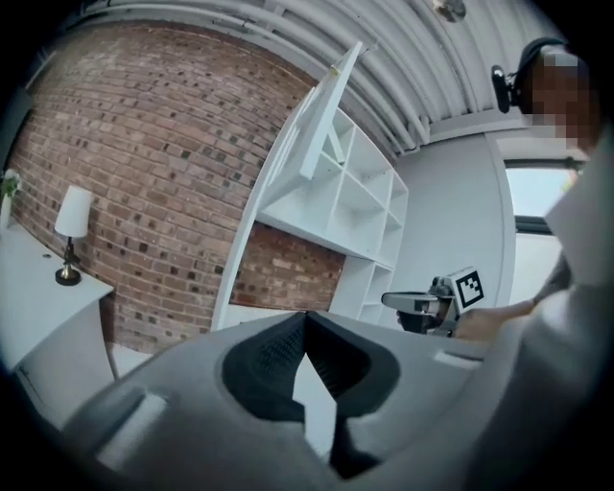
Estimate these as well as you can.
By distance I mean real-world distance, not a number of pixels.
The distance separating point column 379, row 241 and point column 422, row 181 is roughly 40.3 inches.
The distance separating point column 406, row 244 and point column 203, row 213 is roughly 59.3 inches.
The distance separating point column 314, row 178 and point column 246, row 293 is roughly 28.1 inches.
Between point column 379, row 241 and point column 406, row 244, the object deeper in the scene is point column 406, row 244.
